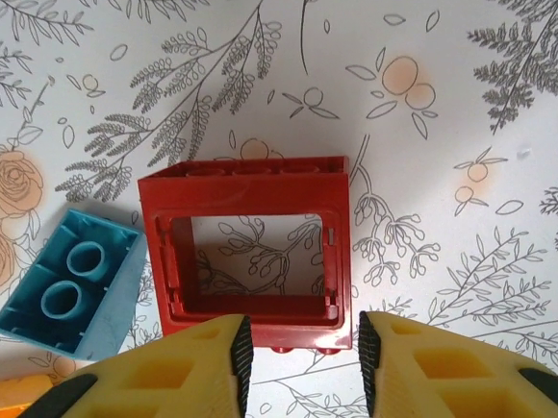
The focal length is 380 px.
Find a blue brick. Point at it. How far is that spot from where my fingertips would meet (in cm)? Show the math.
Where the fingertips would meet: at (305, 330), depth ≈ 9.3 cm
Blue brick: at (72, 303), depth ≈ 14.1 cm
Forward = object depth - fingertip depth = 14.1 - 9.3 = 4.8 cm
Right of the fingertips ≈ -8.8 cm
Down from the fingertips ≈ 0.8 cm
Total distance = √(forward² + right² + down²) = √(4.8² + (-8.8)² + 0.8²) = 10.1 cm
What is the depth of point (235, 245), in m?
0.149
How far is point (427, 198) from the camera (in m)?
0.136
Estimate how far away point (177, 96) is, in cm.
13.7
